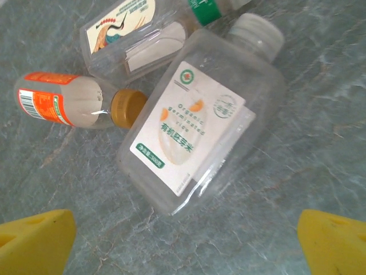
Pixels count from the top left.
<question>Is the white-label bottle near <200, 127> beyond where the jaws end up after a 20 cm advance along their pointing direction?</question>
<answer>No.</answer>
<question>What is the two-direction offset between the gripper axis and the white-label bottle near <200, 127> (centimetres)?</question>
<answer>1.1 to the right, 0.6 up</answer>
